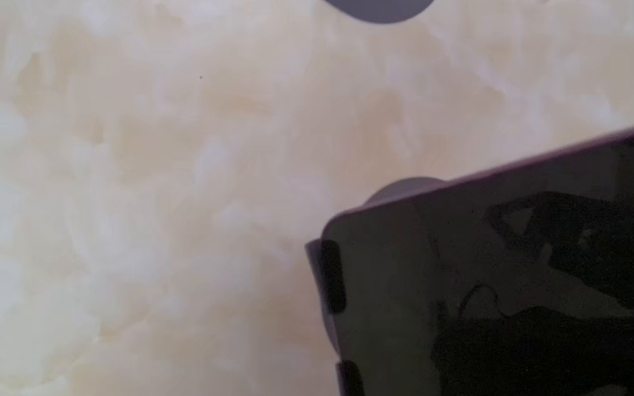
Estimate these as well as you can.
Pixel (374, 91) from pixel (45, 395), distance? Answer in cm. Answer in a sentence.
It comes to 16.4 centimeters.
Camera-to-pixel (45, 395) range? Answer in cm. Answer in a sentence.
The depth is 12.3 centimeters.
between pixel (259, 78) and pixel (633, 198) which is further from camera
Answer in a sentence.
That's pixel (259, 78).
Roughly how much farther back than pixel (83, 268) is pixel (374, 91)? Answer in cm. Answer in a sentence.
It's 5.0 centimeters farther away.
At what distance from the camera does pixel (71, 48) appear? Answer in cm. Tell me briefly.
Maybe 14.5 centimeters.
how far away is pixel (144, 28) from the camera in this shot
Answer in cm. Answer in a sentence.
I'd estimate 15.6 centimeters.
